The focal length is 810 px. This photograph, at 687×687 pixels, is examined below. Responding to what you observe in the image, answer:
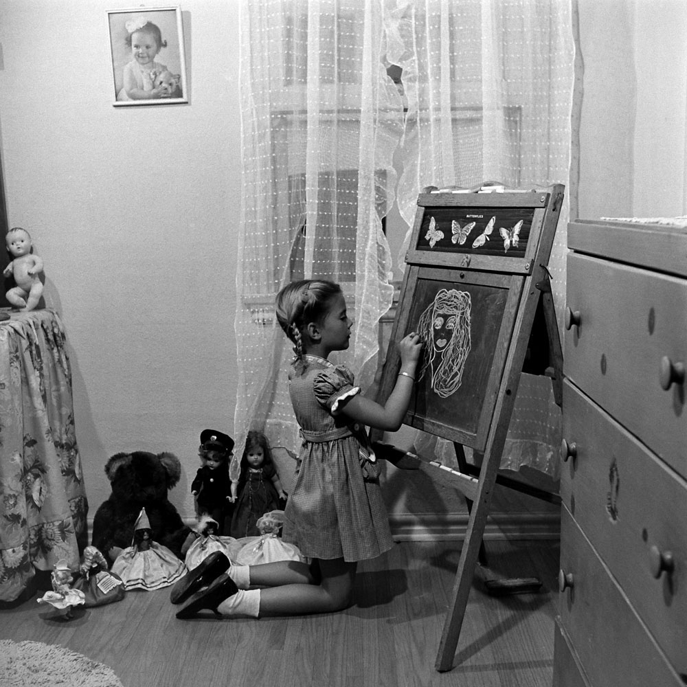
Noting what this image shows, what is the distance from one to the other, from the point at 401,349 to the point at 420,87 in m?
0.75

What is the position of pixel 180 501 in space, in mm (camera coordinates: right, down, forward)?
(-535, 517, 2643)

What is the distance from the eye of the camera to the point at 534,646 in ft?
6.41

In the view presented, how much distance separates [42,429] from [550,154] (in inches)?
63.2

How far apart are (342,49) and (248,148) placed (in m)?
0.38

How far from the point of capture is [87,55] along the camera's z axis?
94.0 inches

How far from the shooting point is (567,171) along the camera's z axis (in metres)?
2.22

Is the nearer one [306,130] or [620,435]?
[620,435]

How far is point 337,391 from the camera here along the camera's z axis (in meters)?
2.02

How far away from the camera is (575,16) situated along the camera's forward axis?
2.21 m

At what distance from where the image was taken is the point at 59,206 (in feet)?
8.13

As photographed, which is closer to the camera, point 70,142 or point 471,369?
point 471,369

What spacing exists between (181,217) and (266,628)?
1.23 meters

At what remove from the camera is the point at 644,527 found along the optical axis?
1075 mm

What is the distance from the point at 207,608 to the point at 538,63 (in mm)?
1710

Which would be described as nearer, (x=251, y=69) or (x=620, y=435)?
(x=620, y=435)

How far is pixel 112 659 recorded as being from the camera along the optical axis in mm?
1940

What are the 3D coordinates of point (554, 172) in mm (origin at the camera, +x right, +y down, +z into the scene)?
(581, -473, 2227)

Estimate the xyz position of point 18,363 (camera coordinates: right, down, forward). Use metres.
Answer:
(-0.88, 0.05, 2.18)

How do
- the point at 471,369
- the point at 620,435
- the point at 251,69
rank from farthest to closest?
1. the point at 251,69
2. the point at 471,369
3. the point at 620,435

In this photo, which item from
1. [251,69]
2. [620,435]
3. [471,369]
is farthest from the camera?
[251,69]

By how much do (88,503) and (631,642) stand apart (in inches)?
76.7

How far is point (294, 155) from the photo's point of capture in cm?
231
